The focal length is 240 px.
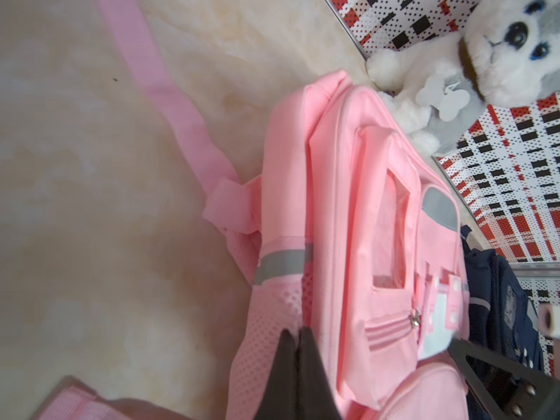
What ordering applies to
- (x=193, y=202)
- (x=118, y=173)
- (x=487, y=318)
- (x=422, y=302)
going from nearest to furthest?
(x=118, y=173)
(x=193, y=202)
(x=422, y=302)
(x=487, y=318)

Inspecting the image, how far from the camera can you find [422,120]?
291 millimetres

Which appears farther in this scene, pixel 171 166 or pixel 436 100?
pixel 436 100

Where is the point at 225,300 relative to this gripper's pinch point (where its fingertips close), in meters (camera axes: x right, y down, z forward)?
(-0.044, 0.010, 0.073)

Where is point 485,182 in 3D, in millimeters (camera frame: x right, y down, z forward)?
(497, -62, 536)

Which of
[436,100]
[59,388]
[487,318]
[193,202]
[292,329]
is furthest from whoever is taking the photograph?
[487,318]

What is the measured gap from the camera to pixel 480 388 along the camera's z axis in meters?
0.22

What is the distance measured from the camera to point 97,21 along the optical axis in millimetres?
153

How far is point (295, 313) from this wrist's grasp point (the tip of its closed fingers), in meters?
0.01

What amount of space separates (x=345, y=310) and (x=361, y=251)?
28mm

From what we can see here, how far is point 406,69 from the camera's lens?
318 millimetres

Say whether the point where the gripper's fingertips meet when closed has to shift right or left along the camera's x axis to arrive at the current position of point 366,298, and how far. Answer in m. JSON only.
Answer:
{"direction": "right", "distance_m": 0.039}

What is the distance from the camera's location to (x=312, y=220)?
0.348 ft

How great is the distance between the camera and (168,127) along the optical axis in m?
0.17

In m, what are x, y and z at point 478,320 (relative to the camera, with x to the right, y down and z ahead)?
(0.320, 0.167, 0.360)

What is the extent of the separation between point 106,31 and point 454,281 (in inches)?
14.34

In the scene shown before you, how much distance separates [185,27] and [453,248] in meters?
0.33

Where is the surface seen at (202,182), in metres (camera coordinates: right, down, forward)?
(-0.055, -0.019, 0.174)

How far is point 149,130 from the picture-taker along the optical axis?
159mm

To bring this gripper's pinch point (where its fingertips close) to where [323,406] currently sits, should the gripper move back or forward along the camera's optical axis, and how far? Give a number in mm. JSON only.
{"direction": "back", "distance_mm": 37}

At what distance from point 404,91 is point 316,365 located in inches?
13.38

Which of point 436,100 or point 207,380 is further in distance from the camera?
point 436,100

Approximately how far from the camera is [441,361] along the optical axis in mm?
221

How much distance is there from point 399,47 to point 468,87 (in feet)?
0.58

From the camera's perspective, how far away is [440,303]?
0.23m

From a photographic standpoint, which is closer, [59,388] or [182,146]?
[59,388]

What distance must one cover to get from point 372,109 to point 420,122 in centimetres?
19.7
